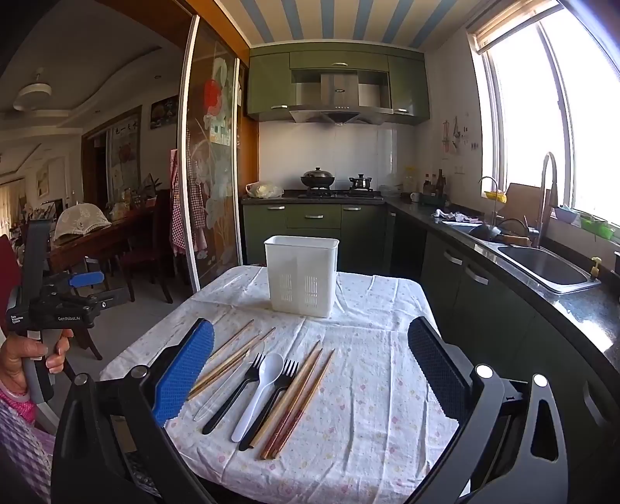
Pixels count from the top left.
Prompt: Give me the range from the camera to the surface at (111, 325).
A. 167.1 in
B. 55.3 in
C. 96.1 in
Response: B

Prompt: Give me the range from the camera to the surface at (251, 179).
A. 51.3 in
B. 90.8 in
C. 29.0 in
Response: B

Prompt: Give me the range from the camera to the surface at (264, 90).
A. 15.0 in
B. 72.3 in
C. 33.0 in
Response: B

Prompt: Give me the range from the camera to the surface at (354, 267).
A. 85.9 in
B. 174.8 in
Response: A

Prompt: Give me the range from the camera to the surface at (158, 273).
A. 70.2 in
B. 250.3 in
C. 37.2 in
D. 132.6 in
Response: A

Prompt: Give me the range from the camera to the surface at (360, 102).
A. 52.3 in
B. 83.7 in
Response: B

